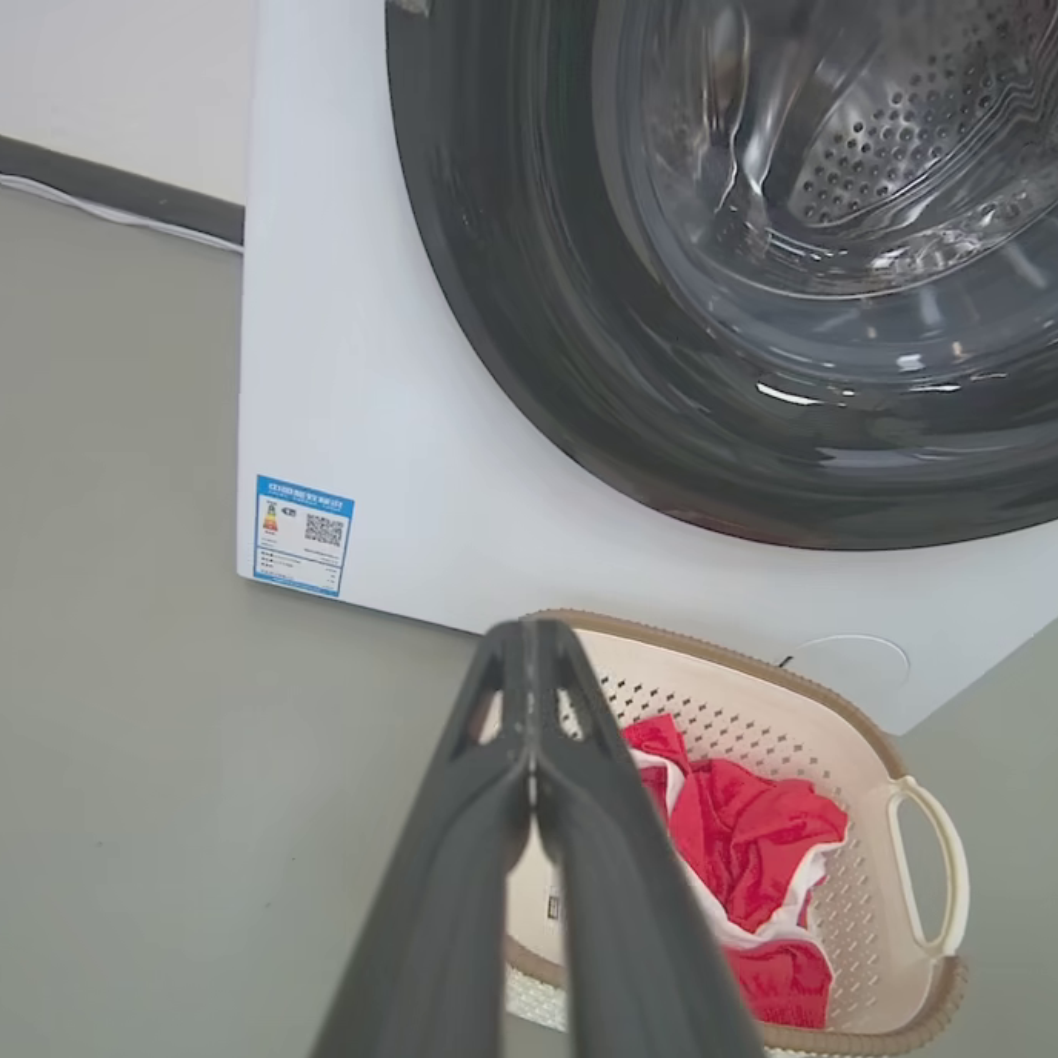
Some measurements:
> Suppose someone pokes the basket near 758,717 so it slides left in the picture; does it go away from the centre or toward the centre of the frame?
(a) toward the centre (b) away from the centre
a
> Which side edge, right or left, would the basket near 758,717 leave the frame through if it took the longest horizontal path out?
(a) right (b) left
b
